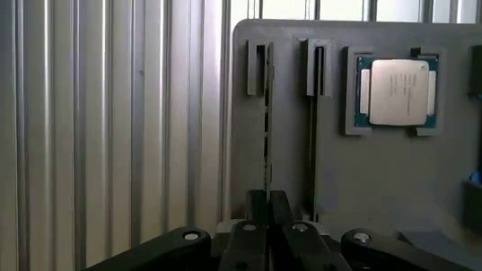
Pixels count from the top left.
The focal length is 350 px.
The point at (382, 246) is 15.3 cm above the tabletop.
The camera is 24.6 cm above the tabletop.
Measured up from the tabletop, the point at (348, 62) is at 1.9 cm.
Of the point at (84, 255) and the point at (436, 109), the point at (84, 255) is lower.
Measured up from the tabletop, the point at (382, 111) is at 2.3 cm.
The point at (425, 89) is 2.3 cm above the tabletop.
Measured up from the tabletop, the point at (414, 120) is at 2.3 cm.
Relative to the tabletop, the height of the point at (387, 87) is 2.3 cm.
